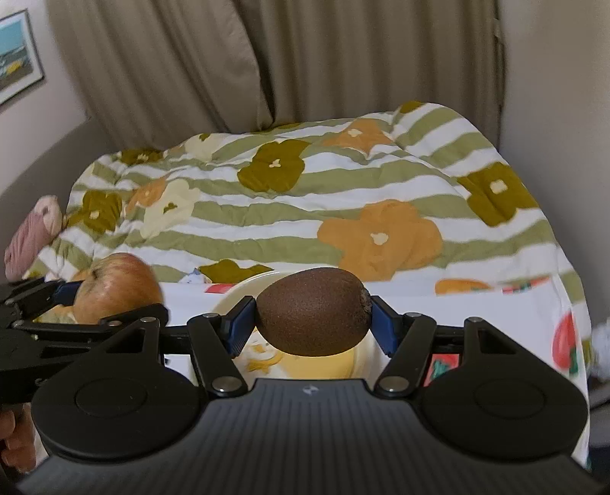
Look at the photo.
<question>If you measured straight from the spot at (501, 229) to the spot at (211, 88) with a ruler, what would you get?</question>
<answer>47 inches.</answer>
<question>Measure the spot at (118, 281) to the spot at (448, 217), straight line.</question>
<answer>25 inches.</answer>
<question>For this image, is the spot at (456, 81) less than 20 inches away from the camera? Yes or no?</question>
<answer>No.</answer>
<question>How do the spot at (190, 95) and the spot at (118, 281) compare, which is closer to the camera?</question>
<answer>The spot at (118, 281).</answer>
<question>What's the camera depth reading for the spot at (501, 229)?</question>
<answer>22 inches.</answer>
<question>Along the viewing direction, how far away is the spot at (448, 217)?</question>
<answer>24 inches.</answer>
